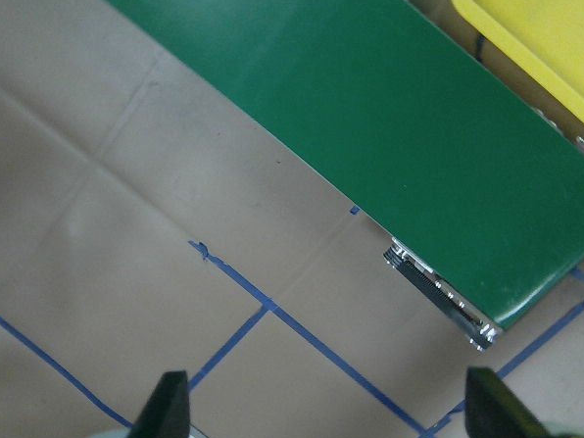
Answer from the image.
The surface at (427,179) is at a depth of 38.0 centimetres.
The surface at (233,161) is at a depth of 46.9 centimetres.
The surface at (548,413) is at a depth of 49.5 centimetres.
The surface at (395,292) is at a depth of 48.3 centimetres.
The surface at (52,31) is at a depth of 45.8 centimetres.
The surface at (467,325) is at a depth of 41.6 centimetres.
